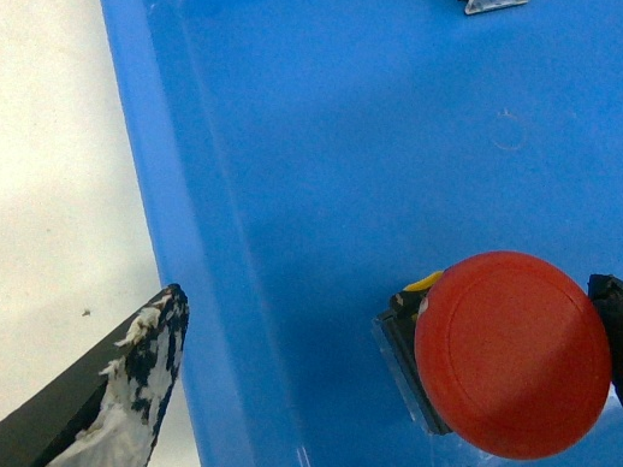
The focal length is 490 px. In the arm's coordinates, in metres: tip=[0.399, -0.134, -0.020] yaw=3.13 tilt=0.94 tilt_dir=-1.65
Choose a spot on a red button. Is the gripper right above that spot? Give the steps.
Red button: at (514, 353)
Going straight down, the gripper lands at: (364, 338)
Offset right in the image ≈ 0.021 m
Offset up in the image ≈ -0.011 m
Image right, in the arm's axes = (cos(yaw), sin(yaw)) = (cos(3.13), sin(3.13)) = (-1.000, 0.012)
Image up, in the arm's axes = (-sin(yaw), cos(yaw)) = (-0.012, -1.000)
Move = offset right * image right + offset up * image up = 0.021 * (-1.000, 0.012) + (-0.011) * (-0.012, -1.000) = (-0.021, 0.011) m
Goal = tip + move = (0.399, -0.134) + (-0.021, 0.011) = (0.378, -0.123) m
Length of the move = sqrt((-0.021)^2 + 0.011^2) = 0.024 m
Lined up (within 0.02 m)? 0.024 >= 0.02, so no
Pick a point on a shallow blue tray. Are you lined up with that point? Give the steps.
Shallow blue tray: at (315, 130)
Going straight down, the gripper lands at: (364, 338)
Offset right in the image ≈ -0.016 m
Offset up in the image ≈ 0.078 m
Image right, in the arm's axes = (cos(yaw), sin(yaw)) = (cos(3.13), sin(3.13)) = (-1.000, 0.012)
Image up, in the arm's axes = (-sin(yaw), cos(yaw)) = (-0.012, -1.000)
Move = offset right * image right + offset up * image up = -0.016 * (-1.000, 0.012) + 0.078 * (-0.012, -1.000) = (0.015, -0.078) m
Goal = tip + move = (0.399, -0.134) + (0.015, -0.078) = (0.414, -0.212) m
Length of the move = sqrt(0.015^2 + (-0.078)^2) = 0.079 m
Lined up (within 0.02 m)? 0.079 >= 0.02, so no
